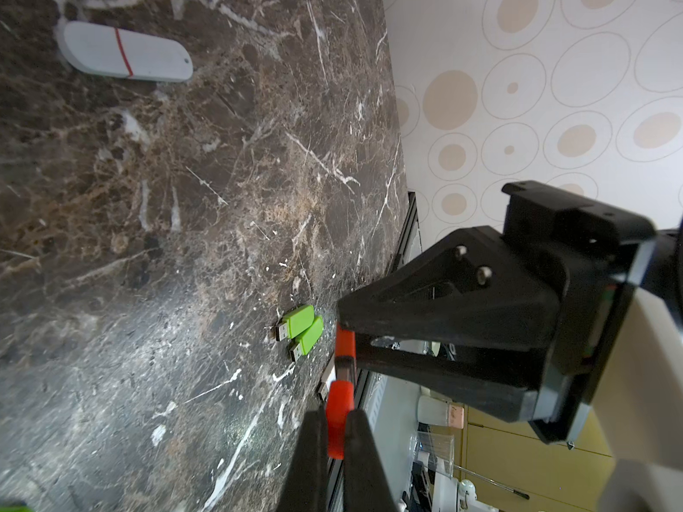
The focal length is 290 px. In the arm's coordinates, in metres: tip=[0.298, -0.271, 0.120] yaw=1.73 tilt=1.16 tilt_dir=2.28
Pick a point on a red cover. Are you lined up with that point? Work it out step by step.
Red cover: at (338, 424)
Spot straight below the gripper: (334, 426)
Gap right in the picture ≈ -0.005 m
Gap up in the picture ≈ 0.004 m
Picture right, in the arm's axes = (cos(yaw), sin(yaw)) = (cos(1.73), sin(1.73)) = (-0.159, 0.987)
Picture up, in the arm's axes = (-sin(yaw), cos(yaw)) = (-0.987, -0.159)
Move = gap right × picture right + gap up × picture up = -0.005 × (-0.159, 0.987) + 0.004 × (-0.987, -0.159) = (-0.003, -0.006) m
Goal = tip + move = (0.298, -0.271) + (-0.003, -0.006) = (0.295, -0.277) m
Distance to move = √((-0.003)² + (-0.006)²) = 0.007 m
Lined up (within 0.02 m)? 0.007 < 0.02, so yes
